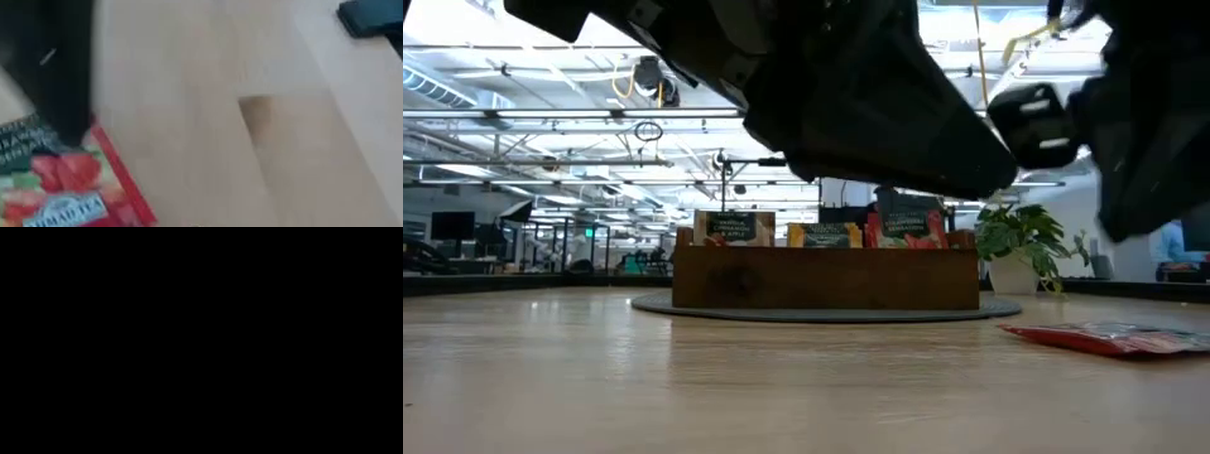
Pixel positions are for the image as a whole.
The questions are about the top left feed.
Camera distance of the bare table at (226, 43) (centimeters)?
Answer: Roughly 26.8 centimeters.
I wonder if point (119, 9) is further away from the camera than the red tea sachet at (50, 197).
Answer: yes
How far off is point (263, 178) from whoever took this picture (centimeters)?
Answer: 20.4 centimeters from the camera.
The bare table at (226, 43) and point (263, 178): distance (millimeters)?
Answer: The distance is about 93 millimeters.
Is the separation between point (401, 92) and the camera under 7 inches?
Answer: no
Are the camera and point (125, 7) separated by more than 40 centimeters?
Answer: no
